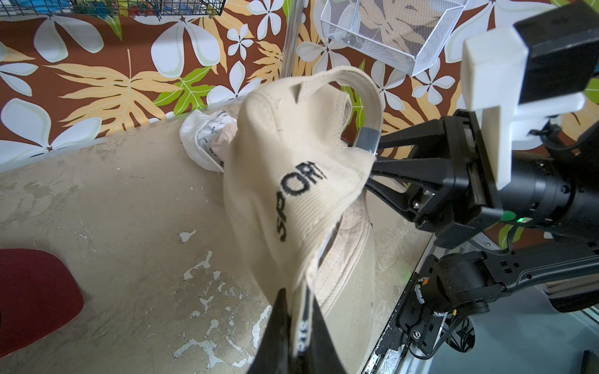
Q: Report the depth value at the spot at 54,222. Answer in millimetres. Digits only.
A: 380
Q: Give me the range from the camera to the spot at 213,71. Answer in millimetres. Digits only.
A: 646
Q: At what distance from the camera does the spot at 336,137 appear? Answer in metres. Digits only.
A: 0.158
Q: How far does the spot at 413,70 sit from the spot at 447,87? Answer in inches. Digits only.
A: 6.0
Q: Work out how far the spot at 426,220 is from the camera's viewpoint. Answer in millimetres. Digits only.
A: 181
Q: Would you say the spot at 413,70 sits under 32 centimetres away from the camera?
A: No.
